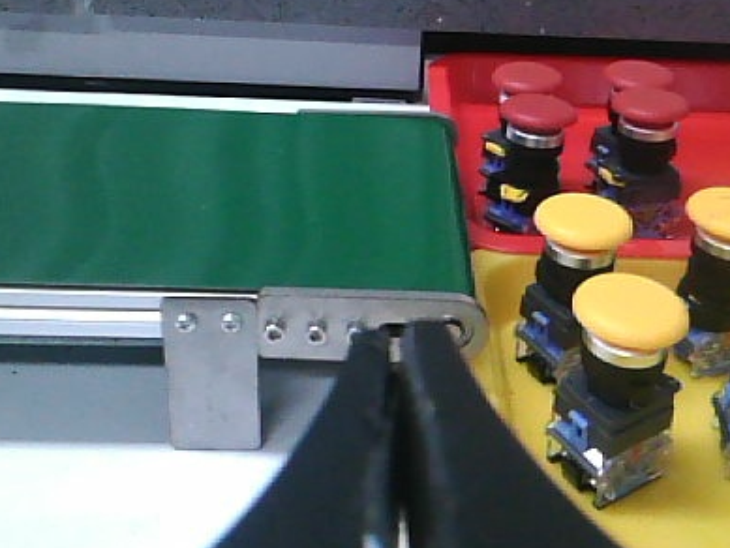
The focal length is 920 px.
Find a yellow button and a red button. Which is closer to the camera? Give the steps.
Yellow button: pixel (627, 308), depth ≈ 31.3 cm
Red button: pixel (543, 115), depth ≈ 45.1 cm
Depths: 31.3 < 45.1
Closer to the camera: yellow button
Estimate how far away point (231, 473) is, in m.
0.34
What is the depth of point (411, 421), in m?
0.09
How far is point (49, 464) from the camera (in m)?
0.34
